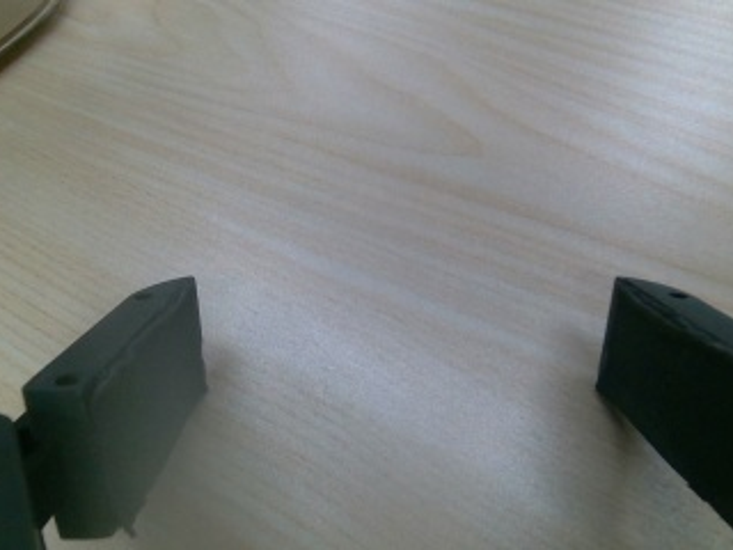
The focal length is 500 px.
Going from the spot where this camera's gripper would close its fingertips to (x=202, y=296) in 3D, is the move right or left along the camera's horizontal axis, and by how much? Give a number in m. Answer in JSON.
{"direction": "left", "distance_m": 0.055}

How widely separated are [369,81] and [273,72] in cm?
3.7

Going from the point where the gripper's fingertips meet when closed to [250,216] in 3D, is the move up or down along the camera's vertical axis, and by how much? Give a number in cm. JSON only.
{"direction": "up", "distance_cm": 2.5}

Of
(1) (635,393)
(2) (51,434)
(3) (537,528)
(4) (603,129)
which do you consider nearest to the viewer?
(2) (51,434)

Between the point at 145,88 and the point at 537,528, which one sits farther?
the point at 145,88

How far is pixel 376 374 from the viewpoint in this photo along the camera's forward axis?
0.425 feet

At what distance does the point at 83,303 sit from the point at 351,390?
8.5cm

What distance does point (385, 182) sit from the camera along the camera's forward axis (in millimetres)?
157

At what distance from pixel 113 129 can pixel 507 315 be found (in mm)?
150

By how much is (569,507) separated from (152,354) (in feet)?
0.315

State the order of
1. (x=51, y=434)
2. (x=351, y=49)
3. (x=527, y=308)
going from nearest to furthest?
(x=51, y=434) → (x=527, y=308) → (x=351, y=49)

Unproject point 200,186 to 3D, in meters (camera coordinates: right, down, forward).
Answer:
(-0.054, -0.029, 0.162)

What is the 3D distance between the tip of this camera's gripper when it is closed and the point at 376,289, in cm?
2.8

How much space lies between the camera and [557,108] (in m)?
0.166

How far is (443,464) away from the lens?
0.389ft

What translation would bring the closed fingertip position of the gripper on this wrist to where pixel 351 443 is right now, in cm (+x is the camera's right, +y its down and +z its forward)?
(-1.1, 3.5, 0.9)

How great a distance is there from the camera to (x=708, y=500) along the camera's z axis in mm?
74

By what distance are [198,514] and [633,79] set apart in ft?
0.616

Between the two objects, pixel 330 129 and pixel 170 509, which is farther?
pixel 330 129

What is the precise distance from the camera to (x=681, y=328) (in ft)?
0.256

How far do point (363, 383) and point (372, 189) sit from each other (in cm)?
6.2

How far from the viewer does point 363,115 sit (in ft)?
0.560

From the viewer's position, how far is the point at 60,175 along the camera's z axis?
0.169m

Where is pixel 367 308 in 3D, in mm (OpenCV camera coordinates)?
(0, 9, 138)

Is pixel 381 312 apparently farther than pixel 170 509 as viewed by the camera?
Yes

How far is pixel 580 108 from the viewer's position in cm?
16.6

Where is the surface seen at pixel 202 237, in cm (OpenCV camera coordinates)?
(-5.1, -1.2, 15.3)
